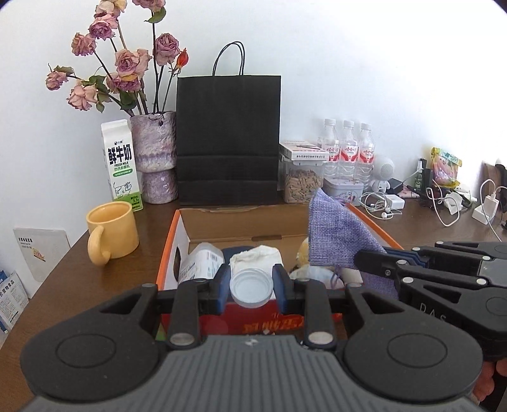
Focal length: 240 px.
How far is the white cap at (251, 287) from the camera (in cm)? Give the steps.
Actual size ≈ 2.4 cm
Opposite edges: (251, 267), (251, 308)
Apparent size = 308 - 267 = 41 px
Depth = focal length × actual size / apparent size = 240 × 2.4 / 41 = 14.0 cm
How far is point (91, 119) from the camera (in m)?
0.584
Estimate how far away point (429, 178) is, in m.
0.660
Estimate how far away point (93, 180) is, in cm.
66.5
